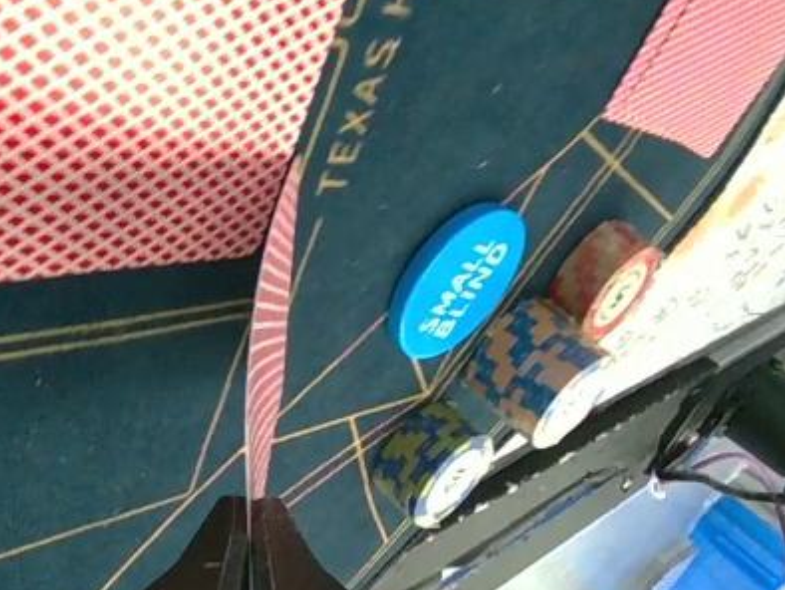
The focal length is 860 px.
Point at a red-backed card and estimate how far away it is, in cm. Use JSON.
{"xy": [78, 48], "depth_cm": 13.0}
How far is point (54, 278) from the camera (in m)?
0.156
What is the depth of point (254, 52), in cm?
15.1
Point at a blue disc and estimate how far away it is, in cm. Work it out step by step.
Location: (459, 276)
Endpoints: (399, 345), (515, 212)
Apparent size = sqrt((515 - 399)**2 + (345 - 212)**2) = 176 px
Real size ~ 4.9 cm
Depth = focal length * real size / apparent size = 860 * 4.9 / 176 = 23.9 cm
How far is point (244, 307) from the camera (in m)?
0.196
